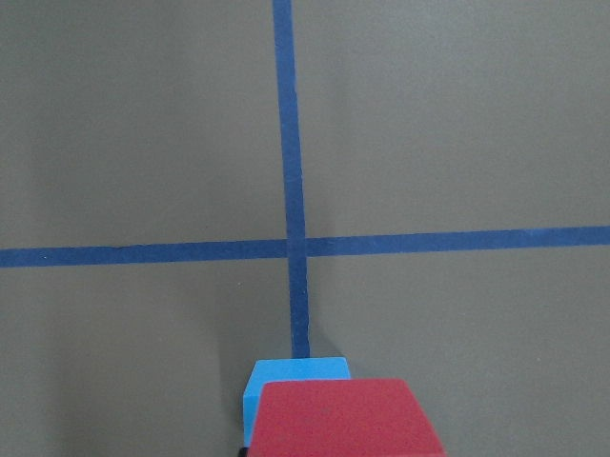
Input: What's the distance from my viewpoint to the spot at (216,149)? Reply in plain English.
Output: Roughly 23.7 cm.
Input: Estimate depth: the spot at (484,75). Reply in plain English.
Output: It's 23.3 cm away.
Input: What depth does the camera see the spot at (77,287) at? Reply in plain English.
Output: Around 24.1 cm.
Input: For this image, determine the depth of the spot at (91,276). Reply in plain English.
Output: It's 24.1 cm away.
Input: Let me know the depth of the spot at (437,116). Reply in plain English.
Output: I'd estimate 23.4 cm.
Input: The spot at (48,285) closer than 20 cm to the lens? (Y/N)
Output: N
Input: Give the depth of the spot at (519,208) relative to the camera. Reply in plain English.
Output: About 23.4 cm from the camera.
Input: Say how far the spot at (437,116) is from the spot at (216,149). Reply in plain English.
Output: 11.9 cm or so.
